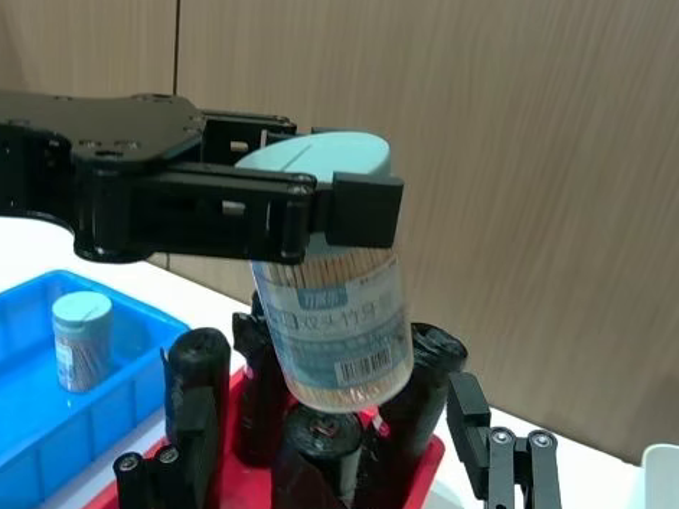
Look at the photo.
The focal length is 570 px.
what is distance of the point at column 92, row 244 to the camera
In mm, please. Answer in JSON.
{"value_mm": 126}
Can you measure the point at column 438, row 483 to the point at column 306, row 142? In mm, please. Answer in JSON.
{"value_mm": 410}
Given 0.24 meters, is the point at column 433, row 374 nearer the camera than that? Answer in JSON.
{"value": false}
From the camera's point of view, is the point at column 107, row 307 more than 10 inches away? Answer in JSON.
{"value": true}
